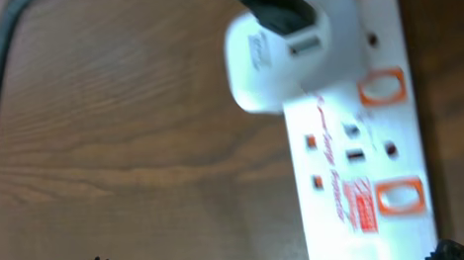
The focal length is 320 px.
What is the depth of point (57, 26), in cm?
32.9
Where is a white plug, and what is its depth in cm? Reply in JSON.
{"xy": [282, 67], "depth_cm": 14.3}
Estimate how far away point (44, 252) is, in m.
0.378
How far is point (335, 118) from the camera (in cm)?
16.6
